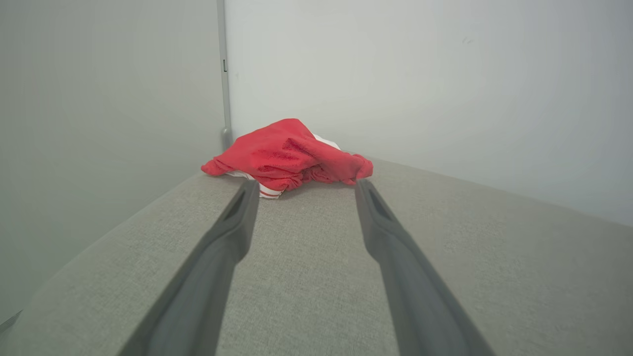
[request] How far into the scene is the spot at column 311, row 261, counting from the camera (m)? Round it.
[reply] 0.25 metres
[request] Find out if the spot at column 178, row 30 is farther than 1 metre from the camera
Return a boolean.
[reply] false
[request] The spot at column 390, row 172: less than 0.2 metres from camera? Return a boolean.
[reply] false
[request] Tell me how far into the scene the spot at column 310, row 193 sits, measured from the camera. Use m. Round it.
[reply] 0.35 metres
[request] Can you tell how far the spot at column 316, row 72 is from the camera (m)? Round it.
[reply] 0.67 metres
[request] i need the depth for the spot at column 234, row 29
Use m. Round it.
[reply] 0.69 metres
